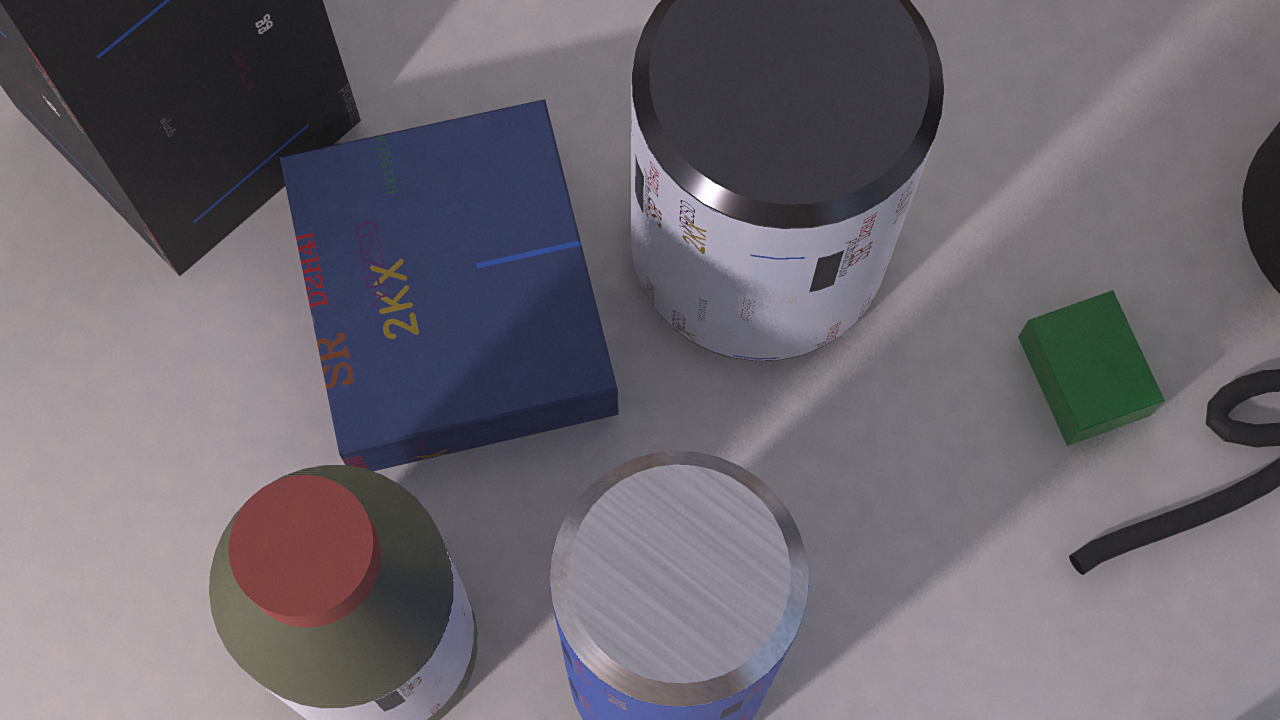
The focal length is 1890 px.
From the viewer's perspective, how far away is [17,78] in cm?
48.6

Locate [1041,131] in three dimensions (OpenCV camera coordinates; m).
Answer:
(0.119, -0.068, 0.560)

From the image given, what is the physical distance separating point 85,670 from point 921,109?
267mm

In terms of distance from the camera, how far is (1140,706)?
0.509m

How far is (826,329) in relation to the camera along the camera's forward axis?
51.9cm

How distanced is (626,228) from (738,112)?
11.4 centimetres

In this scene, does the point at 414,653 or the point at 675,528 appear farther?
the point at 414,653

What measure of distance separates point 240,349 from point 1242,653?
29.0 cm

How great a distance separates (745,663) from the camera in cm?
37.8

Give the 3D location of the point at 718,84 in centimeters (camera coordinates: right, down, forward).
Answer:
(1.8, -6.5, 44.3)

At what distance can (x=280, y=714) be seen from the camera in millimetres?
507

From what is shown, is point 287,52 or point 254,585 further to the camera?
point 287,52

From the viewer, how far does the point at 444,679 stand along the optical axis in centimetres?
46.9

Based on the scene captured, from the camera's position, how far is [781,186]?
43.5 cm

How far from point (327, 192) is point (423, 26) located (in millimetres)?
73

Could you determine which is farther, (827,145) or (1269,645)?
(1269,645)

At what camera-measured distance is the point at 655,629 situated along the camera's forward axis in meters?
0.380
